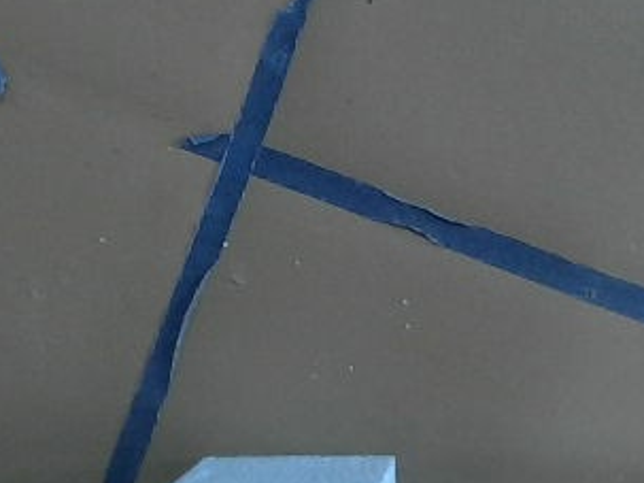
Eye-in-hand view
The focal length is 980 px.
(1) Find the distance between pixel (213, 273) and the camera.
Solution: Its depth is about 30.6 centimetres.
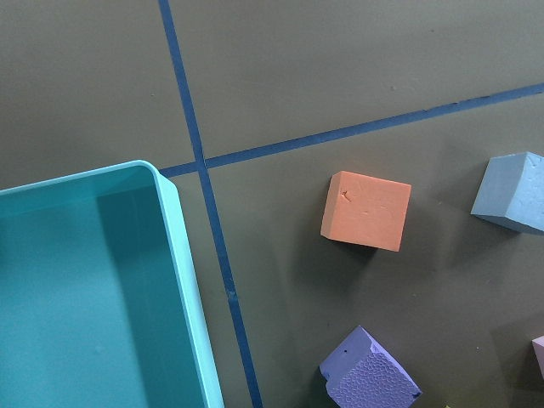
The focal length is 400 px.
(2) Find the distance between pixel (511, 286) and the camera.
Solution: Its depth is about 40.7 centimetres.
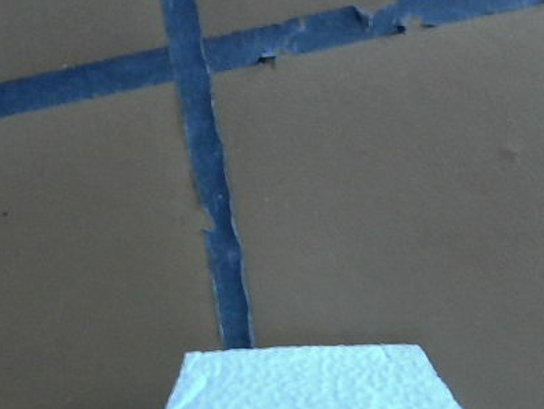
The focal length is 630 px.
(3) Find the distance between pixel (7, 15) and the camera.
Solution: Its depth is about 18.2 centimetres.
